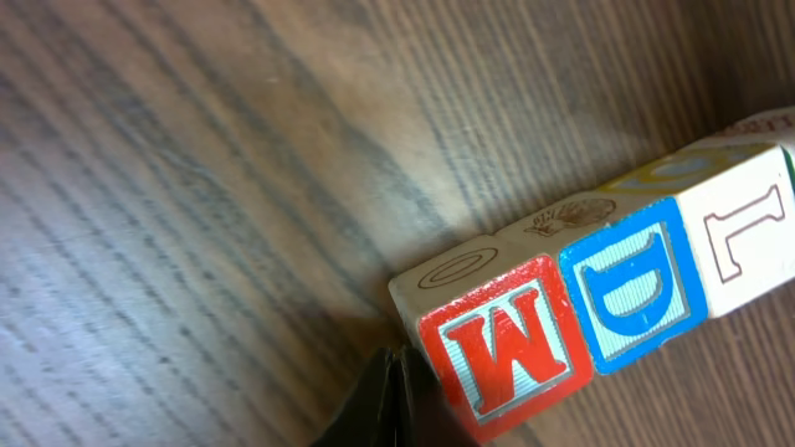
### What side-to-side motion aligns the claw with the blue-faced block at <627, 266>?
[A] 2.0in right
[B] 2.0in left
A

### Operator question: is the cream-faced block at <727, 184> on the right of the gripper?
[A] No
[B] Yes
B

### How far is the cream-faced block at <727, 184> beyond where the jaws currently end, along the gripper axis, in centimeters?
1.1cm

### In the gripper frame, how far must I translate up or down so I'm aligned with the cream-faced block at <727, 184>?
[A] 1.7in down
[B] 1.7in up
B

